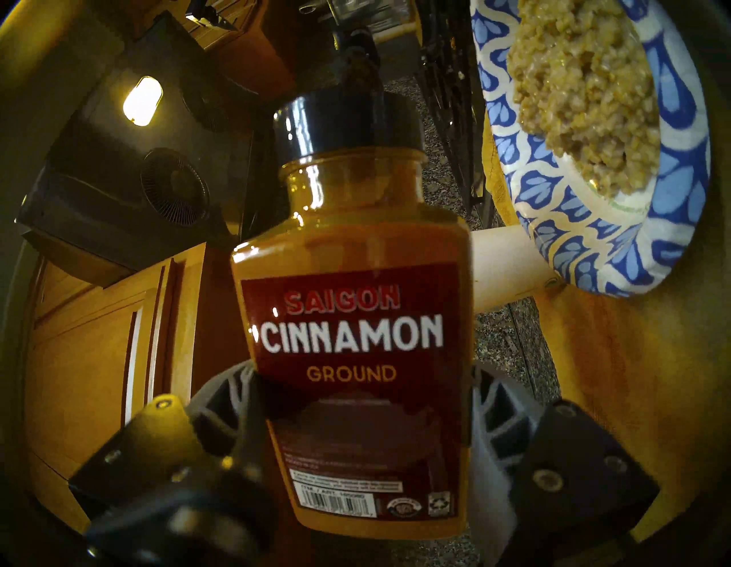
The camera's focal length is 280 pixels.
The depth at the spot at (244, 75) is 97.3 cm.
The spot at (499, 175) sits 33.5 cm from the camera.
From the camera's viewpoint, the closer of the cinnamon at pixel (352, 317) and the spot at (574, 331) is the cinnamon at pixel (352, 317).
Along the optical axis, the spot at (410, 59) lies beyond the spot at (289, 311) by 22.8 cm.
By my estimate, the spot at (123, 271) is 48.3 cm from the camera.
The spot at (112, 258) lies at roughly 45.7 cm from the camera.
